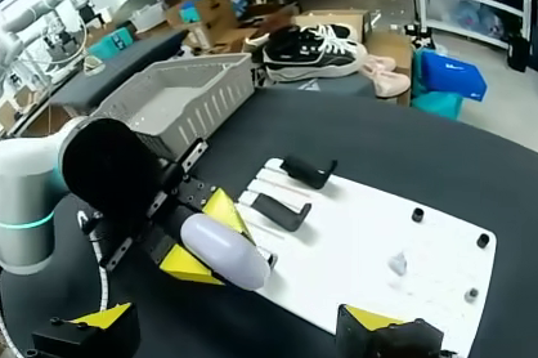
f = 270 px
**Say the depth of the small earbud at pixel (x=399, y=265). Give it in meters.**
Around 0.189 m

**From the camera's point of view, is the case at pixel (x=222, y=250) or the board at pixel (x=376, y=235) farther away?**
The board

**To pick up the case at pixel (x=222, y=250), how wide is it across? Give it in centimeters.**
Around 2.4 cm

